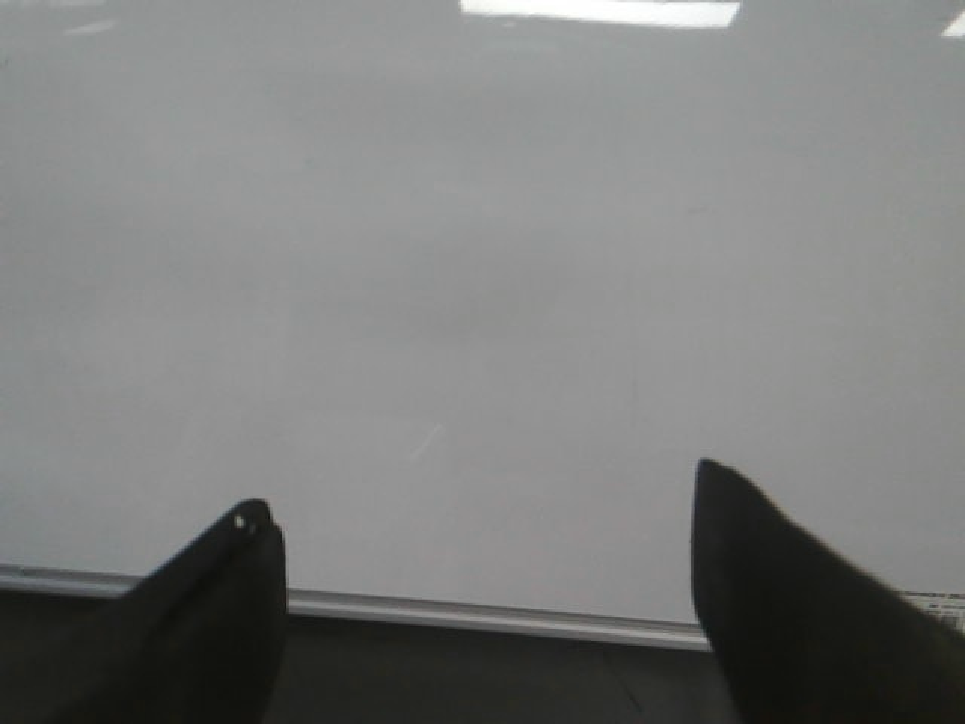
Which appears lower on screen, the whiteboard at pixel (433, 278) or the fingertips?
the fingertips
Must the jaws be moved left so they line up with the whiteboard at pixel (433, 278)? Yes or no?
yes
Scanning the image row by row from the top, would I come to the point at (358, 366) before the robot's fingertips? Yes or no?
yes
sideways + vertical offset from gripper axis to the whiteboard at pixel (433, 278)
left by 1.1 inches and down by 1.1 inches
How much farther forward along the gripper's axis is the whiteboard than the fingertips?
~10.3 inches
